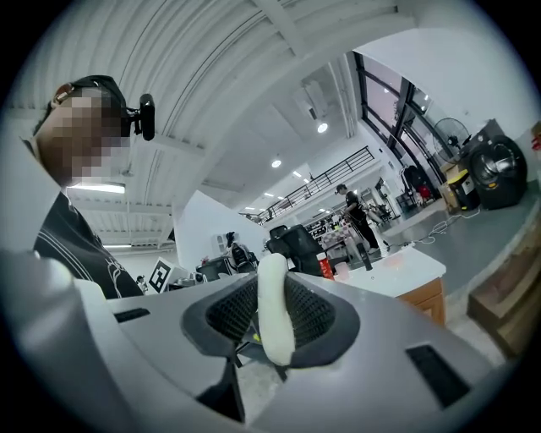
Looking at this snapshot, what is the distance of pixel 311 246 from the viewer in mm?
1216

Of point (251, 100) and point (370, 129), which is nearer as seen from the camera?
point (251, 100)

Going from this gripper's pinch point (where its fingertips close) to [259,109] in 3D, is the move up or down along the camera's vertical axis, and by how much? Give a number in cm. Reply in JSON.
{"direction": "up", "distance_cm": 129.2}

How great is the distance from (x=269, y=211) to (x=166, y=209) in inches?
247.86

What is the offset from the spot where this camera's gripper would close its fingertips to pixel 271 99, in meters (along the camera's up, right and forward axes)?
(1.381, -0.012, 1.103)

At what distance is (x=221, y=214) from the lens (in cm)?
402.3

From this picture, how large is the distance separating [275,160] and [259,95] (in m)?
5.83

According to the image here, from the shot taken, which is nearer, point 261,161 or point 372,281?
point 372,281

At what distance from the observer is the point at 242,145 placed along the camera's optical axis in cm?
524.7

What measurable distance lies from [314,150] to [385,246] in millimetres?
6105

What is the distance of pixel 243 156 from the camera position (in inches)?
230.81

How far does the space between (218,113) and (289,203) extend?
662.0 centimetres

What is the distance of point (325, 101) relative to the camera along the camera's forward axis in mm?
3853

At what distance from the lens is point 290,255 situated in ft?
5.56

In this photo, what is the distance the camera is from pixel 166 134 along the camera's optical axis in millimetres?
1232

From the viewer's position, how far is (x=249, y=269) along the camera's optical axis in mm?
2299

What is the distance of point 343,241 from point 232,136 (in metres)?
1.89

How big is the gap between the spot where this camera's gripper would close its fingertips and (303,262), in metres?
1.50

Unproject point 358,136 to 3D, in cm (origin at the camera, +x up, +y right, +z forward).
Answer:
(376.0, 424.3, 508.4)

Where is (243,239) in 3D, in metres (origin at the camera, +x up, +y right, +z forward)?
(-0.987, -1.057, 4.446)

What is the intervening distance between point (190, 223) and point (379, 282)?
337.4 centimetres

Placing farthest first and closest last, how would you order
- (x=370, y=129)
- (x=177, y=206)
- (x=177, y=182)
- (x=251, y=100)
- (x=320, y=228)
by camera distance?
(x=320, y=228)
(x=370, y=129)
(x=177, y=206)
(x=177, y=182)
(x=251, y=100)

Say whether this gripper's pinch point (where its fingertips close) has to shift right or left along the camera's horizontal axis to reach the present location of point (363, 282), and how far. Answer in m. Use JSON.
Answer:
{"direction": "right", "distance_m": 0.489}

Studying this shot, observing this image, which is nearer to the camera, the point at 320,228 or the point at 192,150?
the point at 192,150

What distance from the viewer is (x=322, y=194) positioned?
6119mm

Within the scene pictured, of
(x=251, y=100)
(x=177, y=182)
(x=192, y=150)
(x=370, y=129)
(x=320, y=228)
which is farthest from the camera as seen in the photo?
(x=320, y=228)

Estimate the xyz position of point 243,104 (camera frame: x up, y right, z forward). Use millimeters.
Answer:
(1276, -359, 1222)
